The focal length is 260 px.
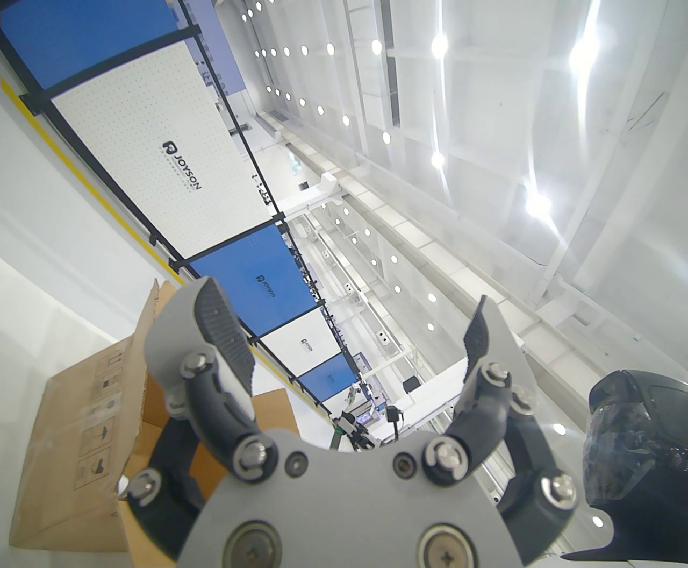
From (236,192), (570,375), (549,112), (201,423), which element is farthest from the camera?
(570,375)

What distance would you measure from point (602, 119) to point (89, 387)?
206.01 inches

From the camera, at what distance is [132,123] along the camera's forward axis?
1697 mm

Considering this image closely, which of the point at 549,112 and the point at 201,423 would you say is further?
the point at 549,112

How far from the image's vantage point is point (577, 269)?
4.416 m

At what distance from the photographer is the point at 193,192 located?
2141 millimetres

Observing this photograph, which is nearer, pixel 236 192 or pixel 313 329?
pixel 236 192

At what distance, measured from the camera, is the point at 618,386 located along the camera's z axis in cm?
39.5

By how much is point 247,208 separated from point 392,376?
5771 millimetres

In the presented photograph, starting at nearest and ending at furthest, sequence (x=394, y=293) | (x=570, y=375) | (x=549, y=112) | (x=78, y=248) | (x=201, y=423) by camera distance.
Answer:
(x=201, y=423) → (x=78, y=248) → (x=549, y=112) → (x=570, y=375) → (x=394, y=293)

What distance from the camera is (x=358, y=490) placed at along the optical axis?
0.183 feet

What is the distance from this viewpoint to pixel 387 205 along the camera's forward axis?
7885mm

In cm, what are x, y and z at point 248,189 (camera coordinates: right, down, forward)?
(-94.3, -86.2, 232.4)

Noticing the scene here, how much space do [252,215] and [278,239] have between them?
0.376m

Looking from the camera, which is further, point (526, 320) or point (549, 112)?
point (526, 320)

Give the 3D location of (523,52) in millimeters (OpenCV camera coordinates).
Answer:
(2482, -3359, 3415)

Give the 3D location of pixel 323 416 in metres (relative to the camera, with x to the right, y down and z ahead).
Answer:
(-0.582, 2.748, 5.251)

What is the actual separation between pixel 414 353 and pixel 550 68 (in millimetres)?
6340

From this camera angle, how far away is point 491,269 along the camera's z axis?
234.40 inches

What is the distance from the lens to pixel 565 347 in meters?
4.869

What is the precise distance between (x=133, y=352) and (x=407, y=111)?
22.271ft

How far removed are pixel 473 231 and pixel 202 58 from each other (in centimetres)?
561.1

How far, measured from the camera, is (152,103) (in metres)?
1.684
